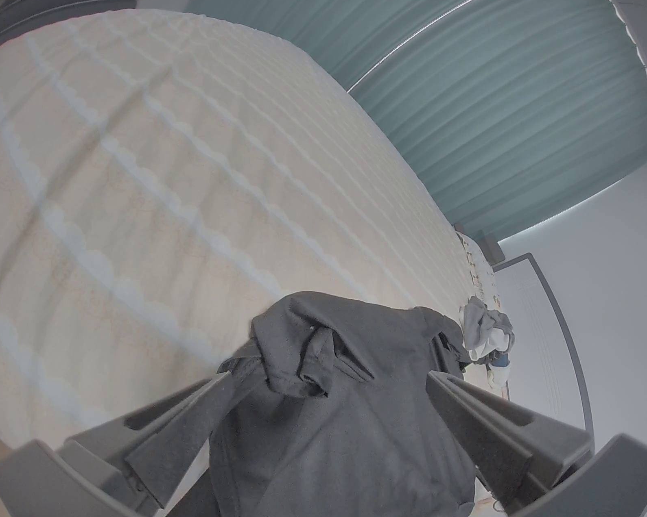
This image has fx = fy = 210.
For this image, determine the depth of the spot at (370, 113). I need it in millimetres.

1307

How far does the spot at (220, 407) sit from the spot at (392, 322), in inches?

9.2

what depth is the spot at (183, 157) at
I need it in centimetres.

17.1

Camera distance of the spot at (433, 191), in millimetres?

1522

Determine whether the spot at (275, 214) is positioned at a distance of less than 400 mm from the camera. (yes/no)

Yes

